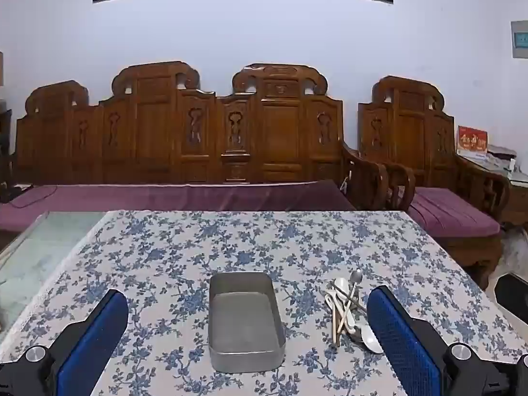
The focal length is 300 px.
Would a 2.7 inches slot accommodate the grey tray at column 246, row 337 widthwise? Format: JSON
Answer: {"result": false}
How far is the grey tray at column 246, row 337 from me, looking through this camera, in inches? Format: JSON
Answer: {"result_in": 19.4}
